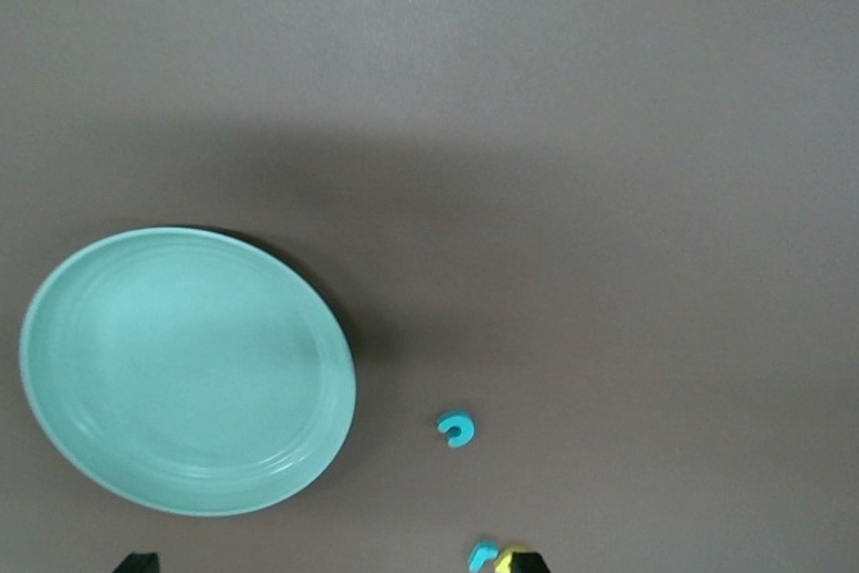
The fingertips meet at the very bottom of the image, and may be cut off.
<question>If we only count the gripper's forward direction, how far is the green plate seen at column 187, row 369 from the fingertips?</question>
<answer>About 0.214 meters.</answer>
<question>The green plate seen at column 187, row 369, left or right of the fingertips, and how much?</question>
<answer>Left 0.109 meters.</answer>
